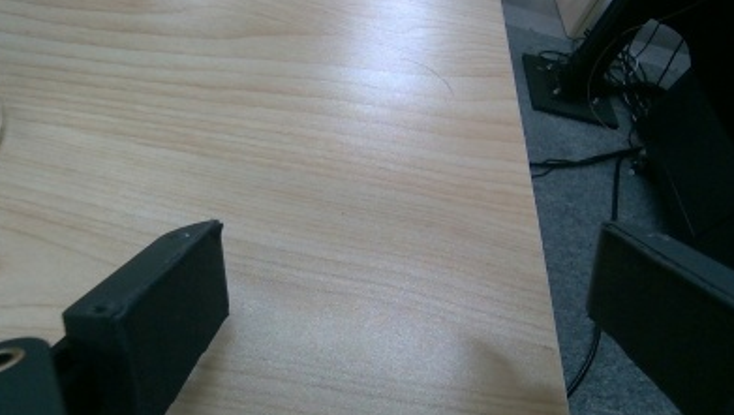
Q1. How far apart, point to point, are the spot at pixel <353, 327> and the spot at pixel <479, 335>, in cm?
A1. 3.6

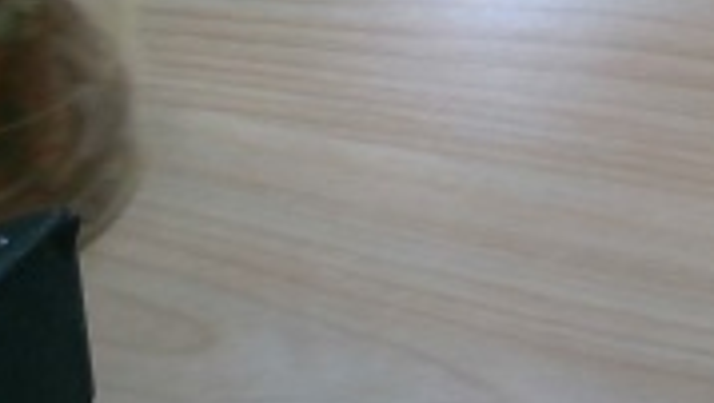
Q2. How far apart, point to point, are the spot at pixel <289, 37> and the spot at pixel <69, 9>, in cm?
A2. 6.9

